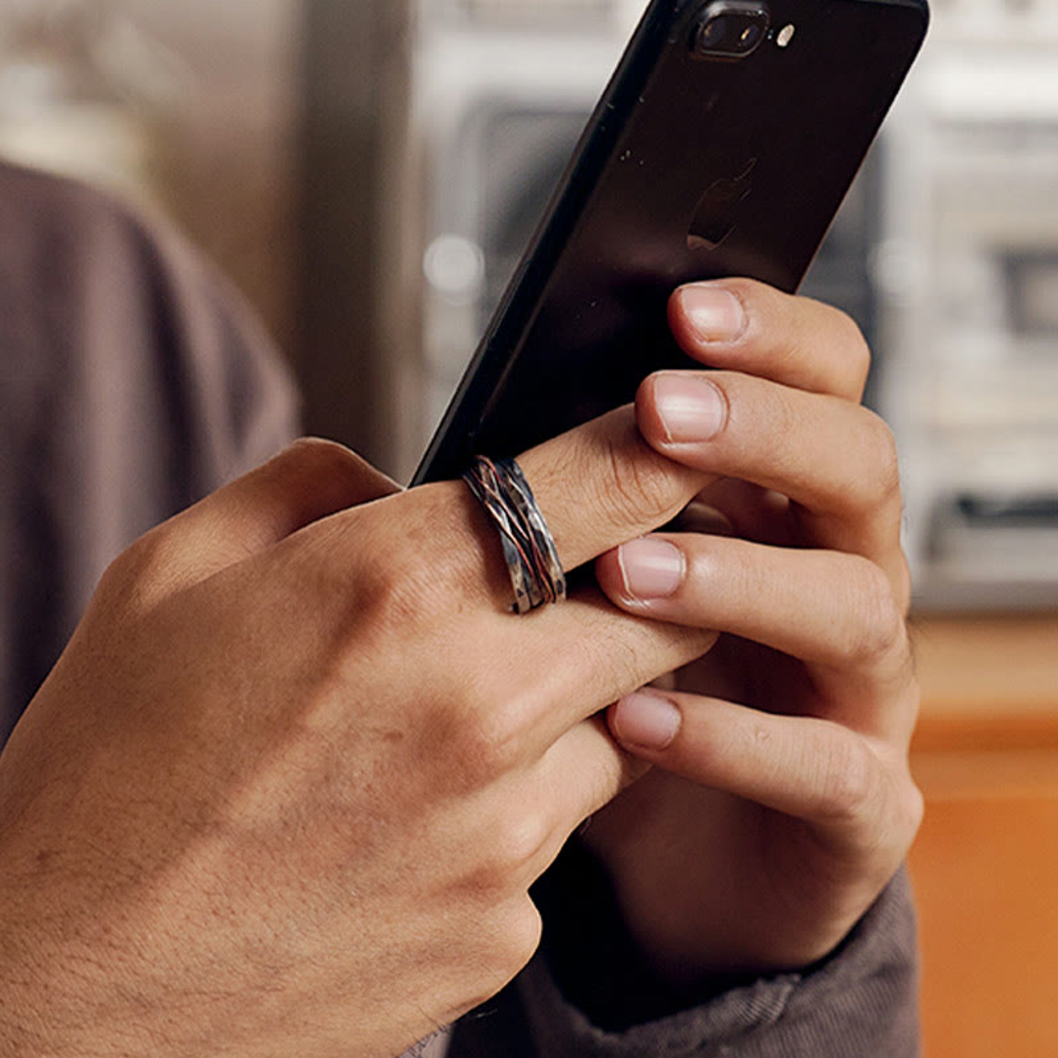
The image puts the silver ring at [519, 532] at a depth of 270 mm.
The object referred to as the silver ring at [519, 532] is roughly 22 mm long.
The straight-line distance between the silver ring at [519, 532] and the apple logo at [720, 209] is 60 mm.
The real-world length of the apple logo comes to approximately 16 mm.
